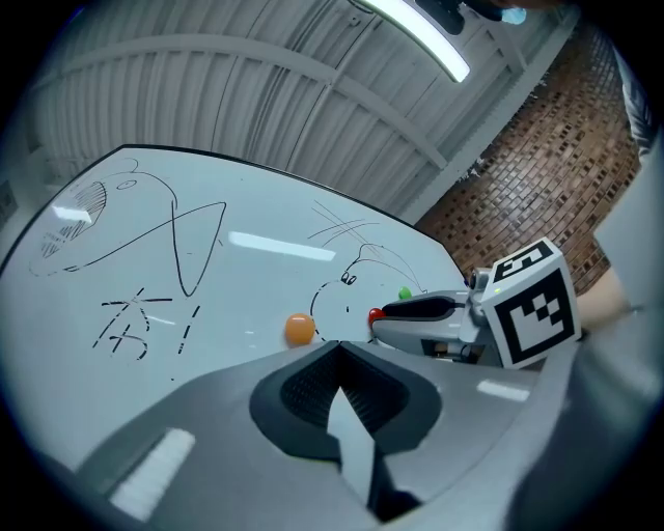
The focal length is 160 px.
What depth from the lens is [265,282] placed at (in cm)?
16.3

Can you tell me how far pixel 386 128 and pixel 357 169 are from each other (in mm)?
492

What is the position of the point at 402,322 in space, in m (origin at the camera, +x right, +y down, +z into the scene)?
(0.071, 0.060, 0.150)

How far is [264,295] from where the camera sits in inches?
6.06

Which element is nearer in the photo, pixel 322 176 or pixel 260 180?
pixel 260 180

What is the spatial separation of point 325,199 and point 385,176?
1.559 meters

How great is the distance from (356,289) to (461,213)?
1.484 meters

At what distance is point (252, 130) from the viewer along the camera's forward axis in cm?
99.4

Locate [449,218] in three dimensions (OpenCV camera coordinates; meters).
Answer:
(1.051, -0.423, 1.208)

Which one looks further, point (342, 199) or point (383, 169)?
point (383, 169)

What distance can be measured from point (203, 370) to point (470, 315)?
0.749 feet

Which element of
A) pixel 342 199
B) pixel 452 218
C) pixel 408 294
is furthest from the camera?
pixel 452 218

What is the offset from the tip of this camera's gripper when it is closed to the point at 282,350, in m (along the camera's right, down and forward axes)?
(-0.055, 0.025, 0.020)

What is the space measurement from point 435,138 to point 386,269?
1857 mm

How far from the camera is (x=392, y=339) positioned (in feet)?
0.498

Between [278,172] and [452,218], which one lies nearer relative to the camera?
[278,172]

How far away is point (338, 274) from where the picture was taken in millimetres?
223

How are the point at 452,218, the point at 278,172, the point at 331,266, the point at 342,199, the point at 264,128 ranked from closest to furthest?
the point at 331,266 → the point at 278,172 → the point at 342,199 → the point at 264,128 → the point at 452,218

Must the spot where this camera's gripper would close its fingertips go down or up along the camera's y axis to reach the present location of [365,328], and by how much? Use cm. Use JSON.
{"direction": "down", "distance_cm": 2.6}

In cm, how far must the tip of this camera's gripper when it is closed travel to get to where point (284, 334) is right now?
6.4

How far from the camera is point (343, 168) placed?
4.693 feet

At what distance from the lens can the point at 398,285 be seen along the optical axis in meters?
0.274

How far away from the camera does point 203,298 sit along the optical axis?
0.398 ft

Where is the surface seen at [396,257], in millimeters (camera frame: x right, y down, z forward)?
(140, -16, 336)

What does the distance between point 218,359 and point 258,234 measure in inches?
6.06

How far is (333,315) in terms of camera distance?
177 mm

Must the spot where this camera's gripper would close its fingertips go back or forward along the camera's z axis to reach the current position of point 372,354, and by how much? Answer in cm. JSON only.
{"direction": "back", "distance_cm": 2.9}
